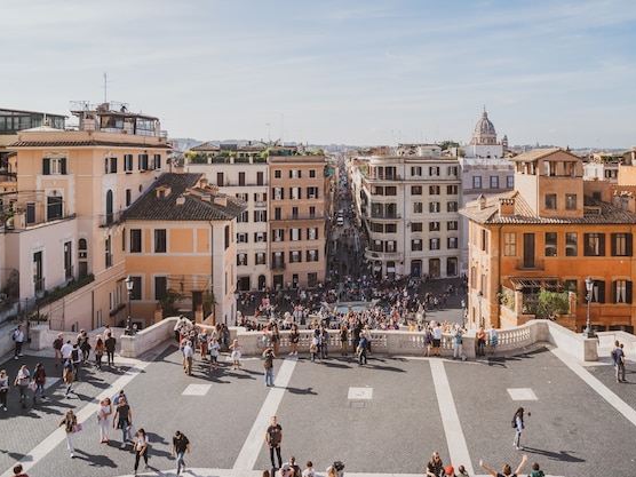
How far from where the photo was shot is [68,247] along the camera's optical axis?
38543mm

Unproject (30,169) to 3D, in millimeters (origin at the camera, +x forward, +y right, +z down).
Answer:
(39463, -16918, -4036)

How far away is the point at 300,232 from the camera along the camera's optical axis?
247 ft

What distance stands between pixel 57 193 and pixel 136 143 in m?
8.29

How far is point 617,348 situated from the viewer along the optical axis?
23.5 meters

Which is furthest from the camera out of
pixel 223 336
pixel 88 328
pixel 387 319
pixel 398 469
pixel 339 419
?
pixel 387 319

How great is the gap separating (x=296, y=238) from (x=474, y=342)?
161 feet

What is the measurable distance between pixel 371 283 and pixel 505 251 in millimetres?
34094

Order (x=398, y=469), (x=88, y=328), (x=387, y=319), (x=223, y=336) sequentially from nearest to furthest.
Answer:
(x=398, y=469), (x=223, y=336), (x=88, y=328), (x=387, y=319)

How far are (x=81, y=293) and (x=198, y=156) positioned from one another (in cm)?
3641

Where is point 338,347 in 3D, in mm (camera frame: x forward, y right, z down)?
(27574, 825, 4477)

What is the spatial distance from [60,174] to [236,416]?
79.7ft

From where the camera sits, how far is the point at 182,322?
94.6 feet

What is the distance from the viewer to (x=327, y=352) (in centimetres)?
2744

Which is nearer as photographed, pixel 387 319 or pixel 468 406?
pixel 468 406

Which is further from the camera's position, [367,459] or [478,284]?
[478,284]

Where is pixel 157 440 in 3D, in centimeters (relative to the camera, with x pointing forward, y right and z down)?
(1915, -459, 578)

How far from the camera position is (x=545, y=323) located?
28934mm

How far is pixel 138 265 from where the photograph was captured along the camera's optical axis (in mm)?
43654

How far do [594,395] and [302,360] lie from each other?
10.8 m

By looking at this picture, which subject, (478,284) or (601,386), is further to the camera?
(478,284)

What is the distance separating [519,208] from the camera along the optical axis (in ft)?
141

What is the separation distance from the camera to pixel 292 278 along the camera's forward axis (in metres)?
75.1
